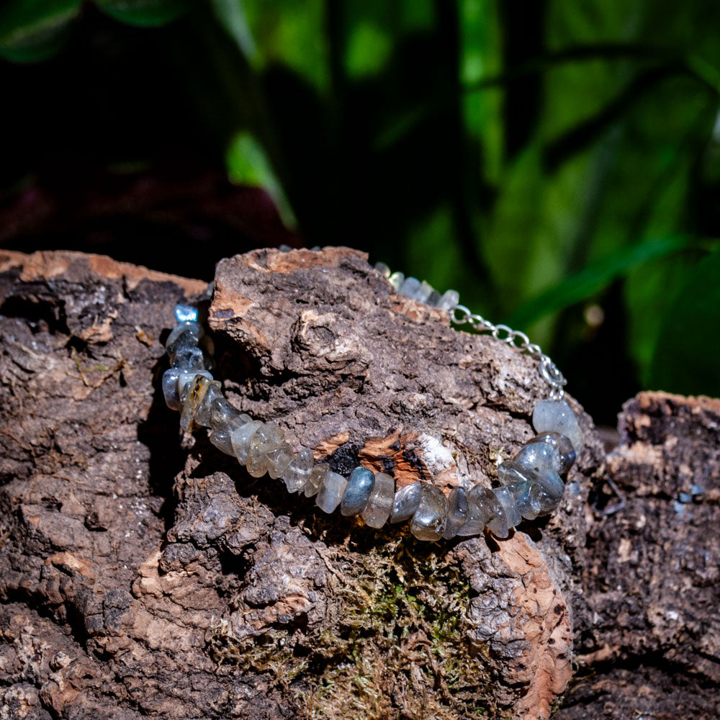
Give the 3D distance separating the bracelet seen at [364, 484] and the labradorite chip bead seen at [430, 514]. Reply in plain English.
Answer:
As the crow flies, the bracelet seen at [364, 484] to the labradorite chip bead seen at [430, 514] is 1.1 cm.
Please estimate the real-world length of the bracelet seen at [364, 484], taking its longest visible dimension. Reply in plain English.
Answer:
The object referred to as the bracelet seen at [364, 484] is roughly 6.3 cm long.
